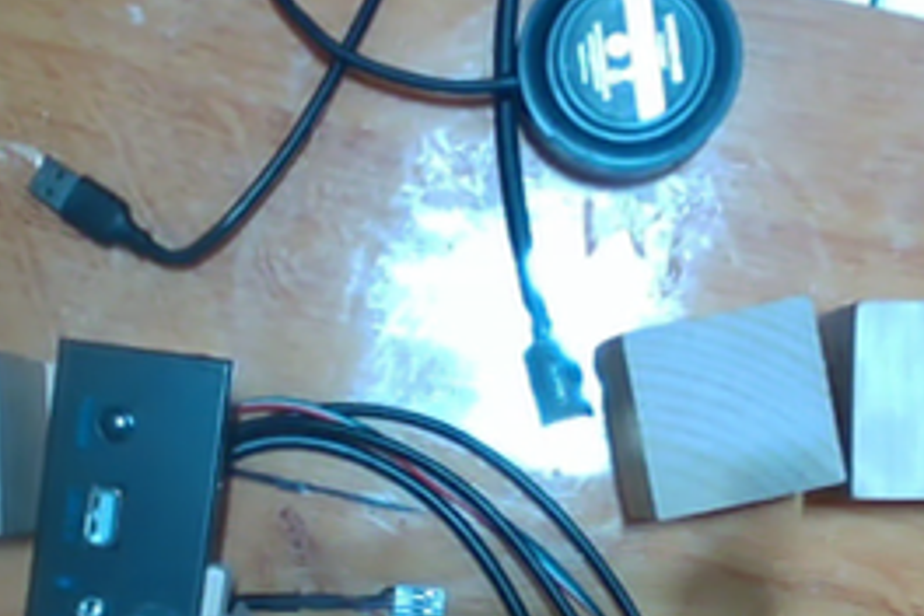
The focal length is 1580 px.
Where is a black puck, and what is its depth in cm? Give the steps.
Location: (631, 50)
Edge pixels: (519, 64), (740, 64)
Span in the image = 740 − 519 = 221 px
Real span ≈ 5.9 cm
Distance from the camera = focal length × real span ÷ span in the image = 1580 × 5.9 ÷ 221 = 42.2 cm
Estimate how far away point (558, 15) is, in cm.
42.7
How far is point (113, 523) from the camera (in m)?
0.374
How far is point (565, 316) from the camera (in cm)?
44.9
